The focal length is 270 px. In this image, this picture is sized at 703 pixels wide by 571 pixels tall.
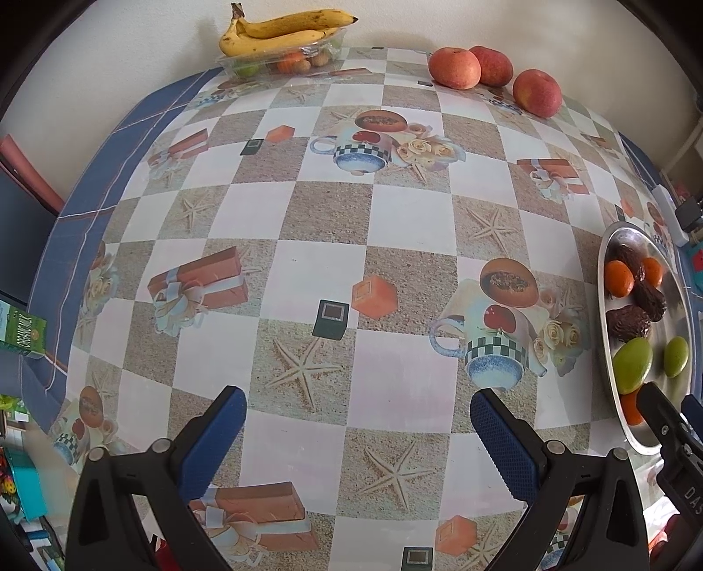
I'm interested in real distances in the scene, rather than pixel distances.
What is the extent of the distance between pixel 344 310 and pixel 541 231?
7.40 inches

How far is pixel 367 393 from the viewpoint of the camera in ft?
0.529

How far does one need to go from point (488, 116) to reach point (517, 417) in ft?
1.049

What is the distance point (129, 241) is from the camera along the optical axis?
8.03 inches

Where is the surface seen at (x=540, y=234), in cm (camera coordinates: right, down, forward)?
(16.3, -6.6, 19.3)

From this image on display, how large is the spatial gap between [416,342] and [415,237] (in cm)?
7.8

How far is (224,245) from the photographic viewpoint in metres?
0.195

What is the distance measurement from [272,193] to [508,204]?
0.684ft

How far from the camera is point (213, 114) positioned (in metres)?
0.254

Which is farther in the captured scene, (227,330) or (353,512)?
(227,330)

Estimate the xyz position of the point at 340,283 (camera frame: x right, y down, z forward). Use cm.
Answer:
(-1.0, -1.7, 18.3)

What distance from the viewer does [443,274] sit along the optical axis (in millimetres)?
183

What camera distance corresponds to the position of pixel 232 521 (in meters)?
0.132

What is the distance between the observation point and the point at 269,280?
0.185 metres

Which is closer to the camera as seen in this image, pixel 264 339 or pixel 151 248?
pixel 264 339

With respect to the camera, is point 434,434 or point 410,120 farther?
point 410,120

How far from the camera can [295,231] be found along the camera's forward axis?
0.196 m

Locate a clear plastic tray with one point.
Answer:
[281, 61]
